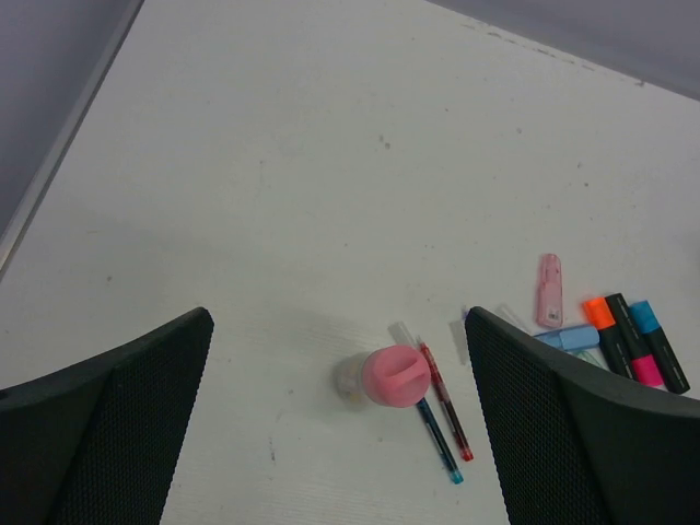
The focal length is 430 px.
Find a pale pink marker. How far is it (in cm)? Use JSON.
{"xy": [550, 312], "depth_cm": 45.9}
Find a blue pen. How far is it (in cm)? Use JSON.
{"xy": [453, 469], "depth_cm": 38.8}
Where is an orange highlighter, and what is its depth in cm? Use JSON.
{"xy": [614, 349], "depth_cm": 45.4}
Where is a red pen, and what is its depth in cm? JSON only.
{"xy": [439, 383], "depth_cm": 41.1}
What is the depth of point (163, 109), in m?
0.439
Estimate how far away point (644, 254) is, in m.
0.520
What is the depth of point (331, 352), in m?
0.403
